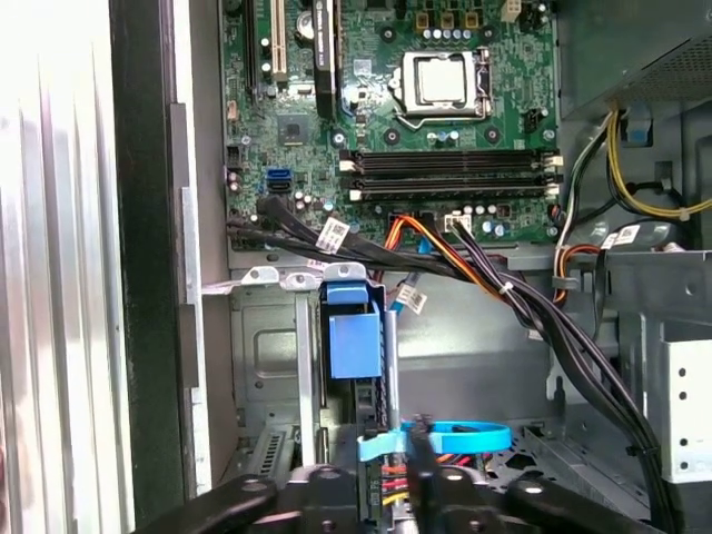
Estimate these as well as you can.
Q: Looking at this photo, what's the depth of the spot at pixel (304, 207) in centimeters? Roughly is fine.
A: 31
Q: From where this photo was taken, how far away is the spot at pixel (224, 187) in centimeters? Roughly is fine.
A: 31
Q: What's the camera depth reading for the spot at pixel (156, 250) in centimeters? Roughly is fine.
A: 16
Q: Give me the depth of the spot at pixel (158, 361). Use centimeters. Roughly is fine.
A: 16
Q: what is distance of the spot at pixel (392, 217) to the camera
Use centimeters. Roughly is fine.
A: 31
